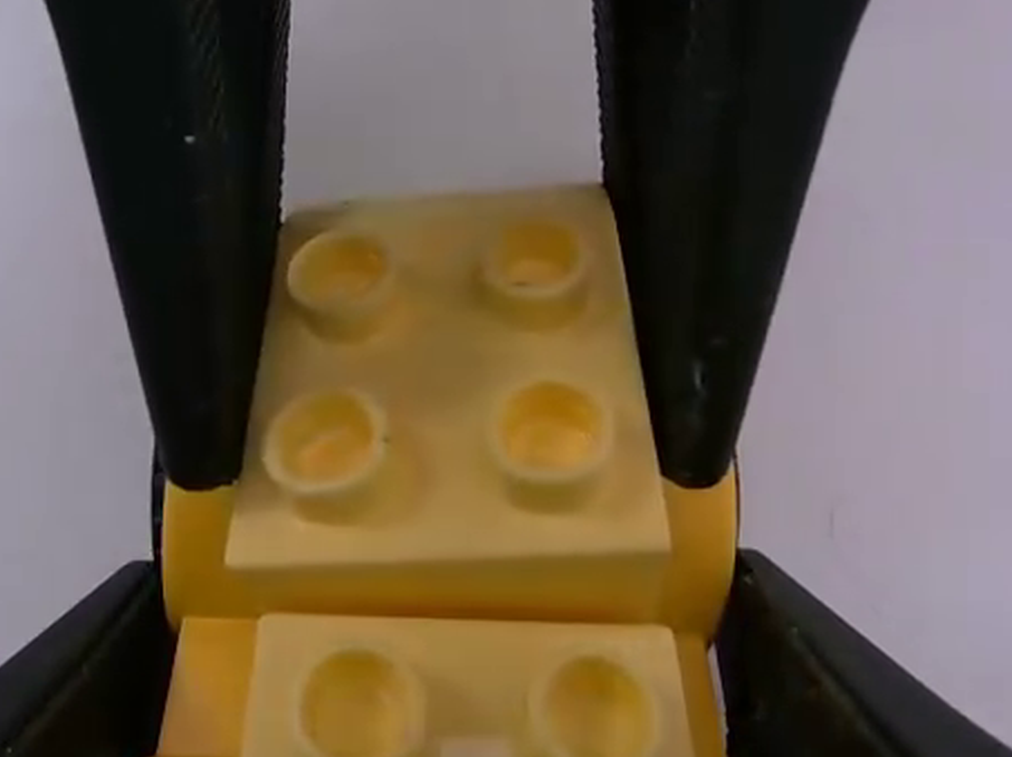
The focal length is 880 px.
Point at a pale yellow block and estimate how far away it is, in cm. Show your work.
Position in the image: (463, 300)
Edges: (253, 404), (644, 404)
Size in the image = 644 − 253 = 391 px
True size ≈ 3.2 cm
Depth = focal length × true size / size in the image = 880 × 3.2 / 391 = 7.2 cm
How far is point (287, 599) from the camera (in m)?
0.067
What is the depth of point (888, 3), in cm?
20.8
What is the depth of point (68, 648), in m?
0.072
